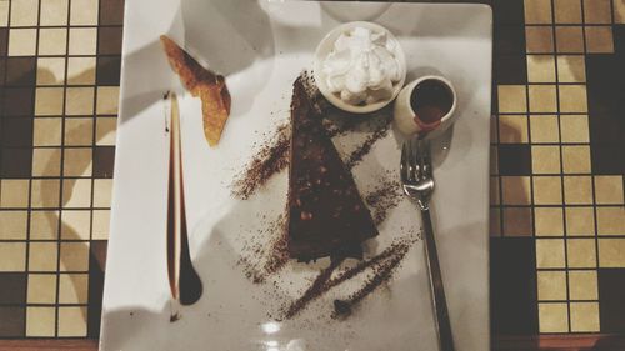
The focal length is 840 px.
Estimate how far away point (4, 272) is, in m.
0.640
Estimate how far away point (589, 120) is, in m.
0.662
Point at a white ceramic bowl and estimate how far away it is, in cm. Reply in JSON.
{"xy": [329, 48], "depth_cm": 60.5}
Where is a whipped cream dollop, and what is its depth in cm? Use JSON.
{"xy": [363, 66], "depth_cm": 57.6}
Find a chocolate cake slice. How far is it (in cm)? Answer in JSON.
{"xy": [321, 191], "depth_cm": 60.0}
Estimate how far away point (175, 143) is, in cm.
60.2
